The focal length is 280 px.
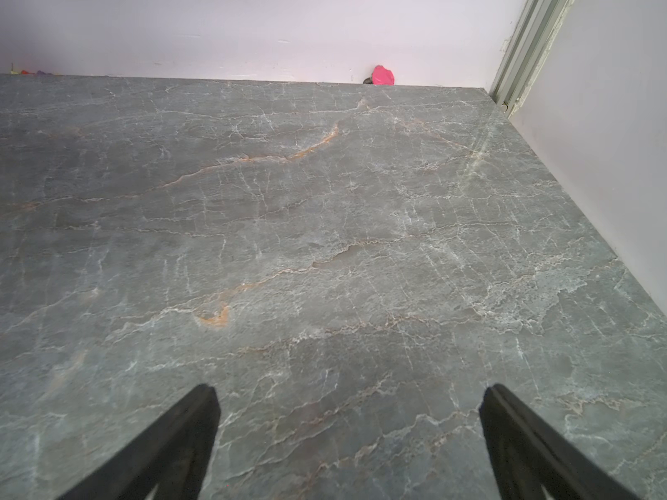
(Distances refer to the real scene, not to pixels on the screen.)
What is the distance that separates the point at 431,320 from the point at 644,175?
10.44 inches

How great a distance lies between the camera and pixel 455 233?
224mm

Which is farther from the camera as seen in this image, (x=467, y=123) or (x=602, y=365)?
(x=467, y=123)

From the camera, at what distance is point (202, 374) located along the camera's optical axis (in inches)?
6.24

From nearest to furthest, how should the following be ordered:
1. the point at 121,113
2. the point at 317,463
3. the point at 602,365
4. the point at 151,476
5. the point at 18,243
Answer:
the point at 151,476 → the point at 317,463 → the point at 602,365 → the point at 18,243 → the point at 121,113

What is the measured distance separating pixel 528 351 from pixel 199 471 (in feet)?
0.594

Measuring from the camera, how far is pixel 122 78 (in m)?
0.347

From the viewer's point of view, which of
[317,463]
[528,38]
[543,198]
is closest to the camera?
[317,463]

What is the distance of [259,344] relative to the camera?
169 millimetres

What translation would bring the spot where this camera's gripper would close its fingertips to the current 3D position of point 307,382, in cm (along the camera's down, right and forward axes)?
(2.0, -1.9, 6.1)

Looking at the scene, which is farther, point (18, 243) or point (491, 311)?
point (18, 243)

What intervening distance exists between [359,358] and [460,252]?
0.112m

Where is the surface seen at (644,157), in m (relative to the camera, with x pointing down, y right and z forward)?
(-0.082, 0.295, 0.248)

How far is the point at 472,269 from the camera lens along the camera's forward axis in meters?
0.204

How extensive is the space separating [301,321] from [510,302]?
143mm

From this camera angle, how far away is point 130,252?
8.02 inches

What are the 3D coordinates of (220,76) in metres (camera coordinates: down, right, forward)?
(-0.216, -0.149, 0.375)

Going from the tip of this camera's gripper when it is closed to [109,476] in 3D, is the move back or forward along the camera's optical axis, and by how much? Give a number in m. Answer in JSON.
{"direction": "back", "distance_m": 0.034}

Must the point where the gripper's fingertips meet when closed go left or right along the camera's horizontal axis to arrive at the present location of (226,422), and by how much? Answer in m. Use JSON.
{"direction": "left", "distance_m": 0.059}

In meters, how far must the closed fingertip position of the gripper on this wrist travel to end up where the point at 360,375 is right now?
0.067

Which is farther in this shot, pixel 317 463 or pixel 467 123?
pixel 467 123

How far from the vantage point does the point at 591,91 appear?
0.969 feet

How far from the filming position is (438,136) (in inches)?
12.01

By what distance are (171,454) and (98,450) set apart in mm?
99

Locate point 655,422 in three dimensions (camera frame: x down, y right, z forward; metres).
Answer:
(0.089, 0.178, 0.148)

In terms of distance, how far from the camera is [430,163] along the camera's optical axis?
0.905 ft

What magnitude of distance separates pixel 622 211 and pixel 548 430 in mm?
319
